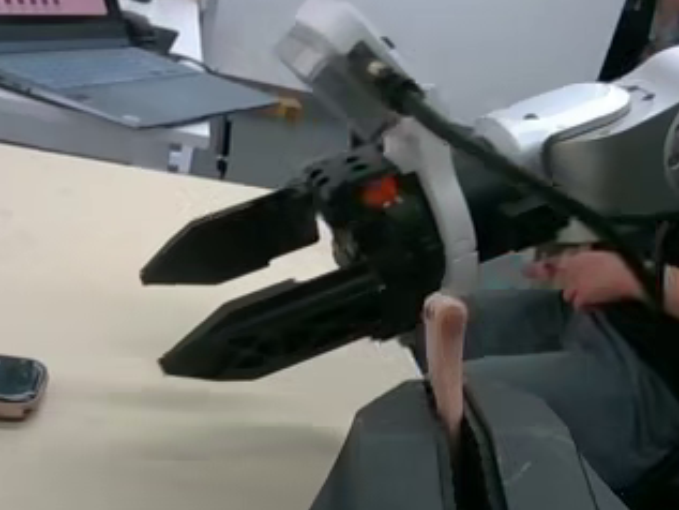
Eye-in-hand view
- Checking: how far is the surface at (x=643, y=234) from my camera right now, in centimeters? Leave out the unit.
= 31.3
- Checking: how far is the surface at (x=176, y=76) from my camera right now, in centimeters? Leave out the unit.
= 106.8
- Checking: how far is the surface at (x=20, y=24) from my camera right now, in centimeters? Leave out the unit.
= 99.2
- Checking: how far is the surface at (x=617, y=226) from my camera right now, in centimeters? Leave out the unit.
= 30.0
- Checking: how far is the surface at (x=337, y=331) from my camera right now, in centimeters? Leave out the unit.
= 28.9
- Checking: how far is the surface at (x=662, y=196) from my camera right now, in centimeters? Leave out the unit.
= 30.0
